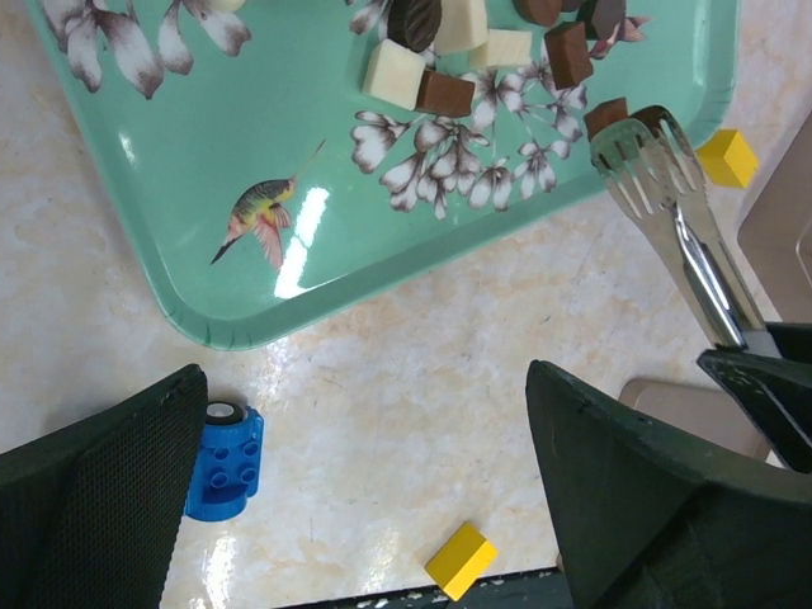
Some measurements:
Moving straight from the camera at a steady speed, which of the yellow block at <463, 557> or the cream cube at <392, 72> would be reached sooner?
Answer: the cream cube
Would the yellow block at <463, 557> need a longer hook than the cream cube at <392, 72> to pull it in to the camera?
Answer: yes
